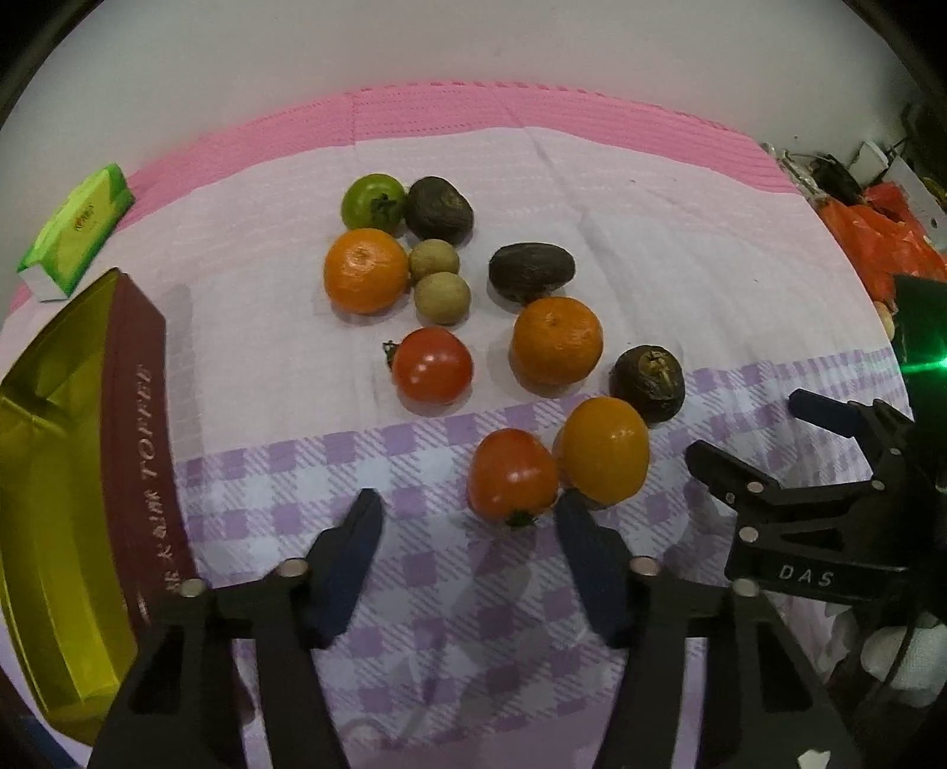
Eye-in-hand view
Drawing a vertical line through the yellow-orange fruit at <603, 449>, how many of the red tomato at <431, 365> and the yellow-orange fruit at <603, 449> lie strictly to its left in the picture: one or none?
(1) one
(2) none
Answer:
(1) one
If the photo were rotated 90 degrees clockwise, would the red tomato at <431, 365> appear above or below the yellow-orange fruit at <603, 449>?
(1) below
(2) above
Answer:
(2) above
